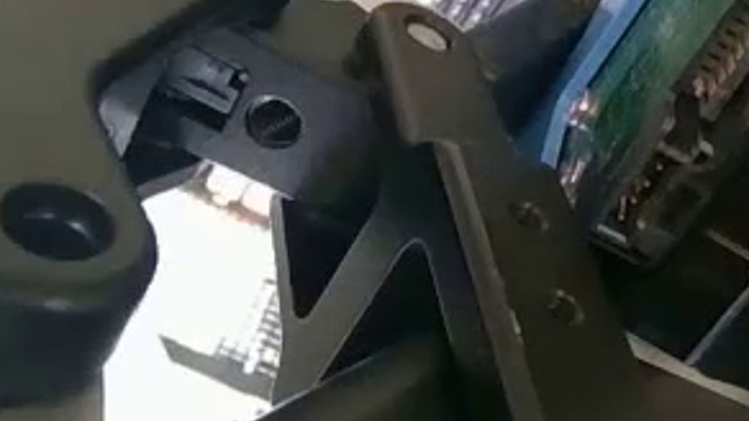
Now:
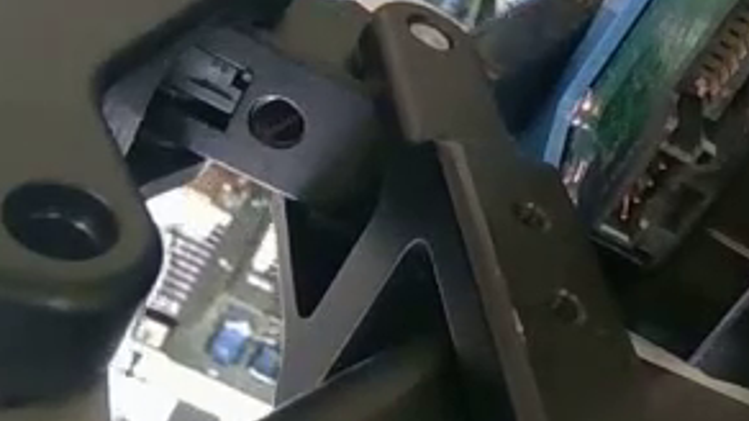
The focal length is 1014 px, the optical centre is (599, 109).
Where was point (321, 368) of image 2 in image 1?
on the gripper
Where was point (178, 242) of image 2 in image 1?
hidden
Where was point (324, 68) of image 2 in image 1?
on the gripper
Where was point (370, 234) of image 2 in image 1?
on the gripper
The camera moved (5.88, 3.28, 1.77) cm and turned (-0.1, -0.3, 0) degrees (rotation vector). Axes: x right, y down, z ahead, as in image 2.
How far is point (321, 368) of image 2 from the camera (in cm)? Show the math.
Match in image 1: it moves with the camera, so can't triangulate
Estimated depth ≈ 9.1 cm
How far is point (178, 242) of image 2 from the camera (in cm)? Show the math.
Match in image 1: hidden, so can't triangulate
Estimated depth ≈ 48.5 cm
